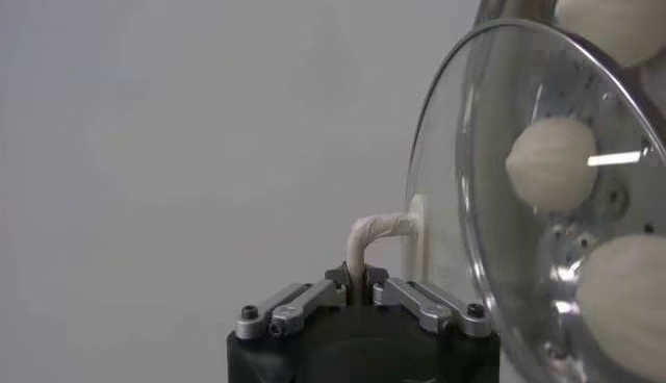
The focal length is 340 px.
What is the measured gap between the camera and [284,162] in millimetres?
558

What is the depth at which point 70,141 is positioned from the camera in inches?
21.06

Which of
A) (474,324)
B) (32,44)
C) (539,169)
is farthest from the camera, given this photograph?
(32,44)

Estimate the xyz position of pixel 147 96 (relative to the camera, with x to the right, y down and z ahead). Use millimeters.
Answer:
(-296, -153, 537)

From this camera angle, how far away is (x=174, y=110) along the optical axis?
541 millimetres

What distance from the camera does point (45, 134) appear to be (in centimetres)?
53.2

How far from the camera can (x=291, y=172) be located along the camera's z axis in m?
0.559

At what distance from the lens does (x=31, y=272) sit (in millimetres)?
534

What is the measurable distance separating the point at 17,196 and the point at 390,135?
1.976 feet

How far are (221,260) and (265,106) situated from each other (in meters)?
0.258

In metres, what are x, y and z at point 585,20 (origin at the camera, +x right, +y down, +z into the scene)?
(0.148, -0.102, 0.201)

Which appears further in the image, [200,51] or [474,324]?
[200,51]

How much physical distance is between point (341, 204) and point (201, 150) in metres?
0.242

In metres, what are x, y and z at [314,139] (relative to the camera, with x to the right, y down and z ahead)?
(-0.033, -0.087, 0.562)

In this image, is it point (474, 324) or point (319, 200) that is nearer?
point (474, 324)

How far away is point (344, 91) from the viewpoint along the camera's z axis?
22.25 inches

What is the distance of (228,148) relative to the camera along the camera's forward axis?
21.65 inches

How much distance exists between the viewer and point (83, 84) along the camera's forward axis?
532 millimetres

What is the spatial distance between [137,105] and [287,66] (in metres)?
0.245

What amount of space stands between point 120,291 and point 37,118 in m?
0.301

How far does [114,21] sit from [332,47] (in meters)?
0.343

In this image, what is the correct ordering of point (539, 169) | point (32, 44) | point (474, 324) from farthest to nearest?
point (32, 44), point (539, 169), point (474, 324)
